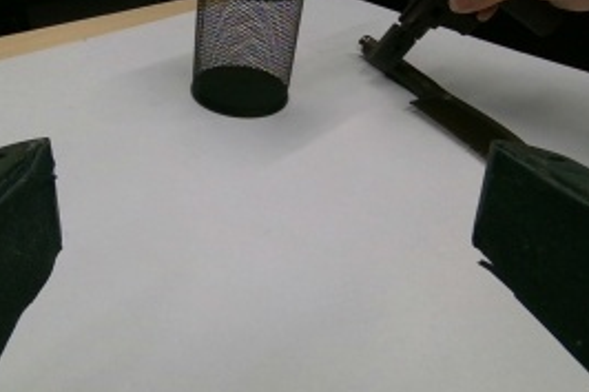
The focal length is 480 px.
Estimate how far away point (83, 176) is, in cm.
30.3
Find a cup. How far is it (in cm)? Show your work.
Location: (249, 54)
Opposite edges: (196, 37), (296, 39)
Size in the image = sqrt((296 - 196)**2 + (39 - 37)**2) = 100 px
True size ~ 7.5 cm
Distance from the camera = focal length * true size / size in the image = 480 * 7.5 / 100 = 36.0 cm
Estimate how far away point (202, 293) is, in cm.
23.7
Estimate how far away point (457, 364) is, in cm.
21.7
